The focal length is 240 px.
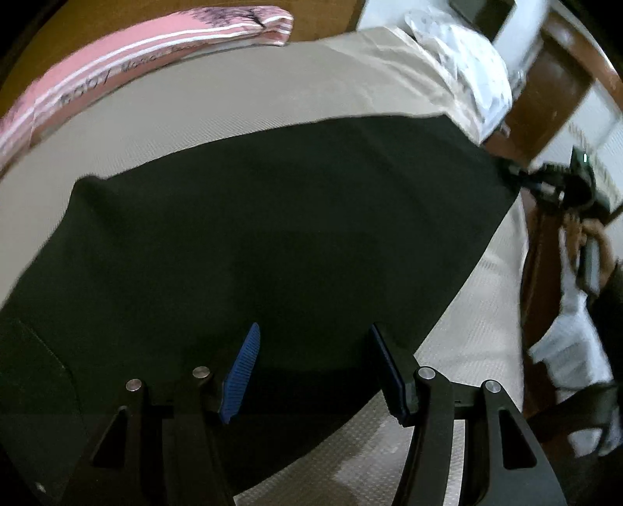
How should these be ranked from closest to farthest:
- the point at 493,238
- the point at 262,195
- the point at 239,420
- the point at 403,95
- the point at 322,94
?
the point at 239,420
the point at 262,195
the point at 493,238
the point at 322,94
the point at 403,95

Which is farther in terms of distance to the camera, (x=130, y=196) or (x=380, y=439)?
(x=130, y=196)

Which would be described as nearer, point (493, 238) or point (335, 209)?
point (335, 209)

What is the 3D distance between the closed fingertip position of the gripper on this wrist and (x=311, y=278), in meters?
0.029

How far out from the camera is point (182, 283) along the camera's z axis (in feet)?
0.408

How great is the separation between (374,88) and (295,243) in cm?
36.2

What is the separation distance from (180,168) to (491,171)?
0.414m

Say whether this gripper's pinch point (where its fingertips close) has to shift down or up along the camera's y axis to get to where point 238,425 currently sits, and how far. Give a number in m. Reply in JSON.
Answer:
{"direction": "down", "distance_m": 0.045}

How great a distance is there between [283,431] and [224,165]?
18.8 centimetres

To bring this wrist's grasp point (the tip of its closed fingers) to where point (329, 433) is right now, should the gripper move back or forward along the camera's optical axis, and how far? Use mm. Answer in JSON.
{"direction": "back", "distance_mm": 23}

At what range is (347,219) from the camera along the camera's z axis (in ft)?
0.562

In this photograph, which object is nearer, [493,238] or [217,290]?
[217,290]

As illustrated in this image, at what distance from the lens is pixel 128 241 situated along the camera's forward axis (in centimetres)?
12.9

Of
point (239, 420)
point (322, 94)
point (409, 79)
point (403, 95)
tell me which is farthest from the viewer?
point (409, 79)

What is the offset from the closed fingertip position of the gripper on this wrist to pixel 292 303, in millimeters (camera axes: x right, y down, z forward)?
(-11, -12, 3)

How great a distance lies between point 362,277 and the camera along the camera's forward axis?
152 millimetres

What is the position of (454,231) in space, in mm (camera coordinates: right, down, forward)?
(133, -29, 194)

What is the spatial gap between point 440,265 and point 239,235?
0.502 feet

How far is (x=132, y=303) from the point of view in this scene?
10.6cm

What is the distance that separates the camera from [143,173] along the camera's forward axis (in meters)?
0.153

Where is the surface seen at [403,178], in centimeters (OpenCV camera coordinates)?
(8.8, -8.0, 20.9)

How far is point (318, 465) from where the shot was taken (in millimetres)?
98

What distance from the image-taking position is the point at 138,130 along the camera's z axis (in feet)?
0.602

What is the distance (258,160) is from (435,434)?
205 millimetres

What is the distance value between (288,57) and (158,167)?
367mm

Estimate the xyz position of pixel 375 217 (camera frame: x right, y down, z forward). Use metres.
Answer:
(0.049, -0.035, 0.178)

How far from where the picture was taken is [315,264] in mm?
149
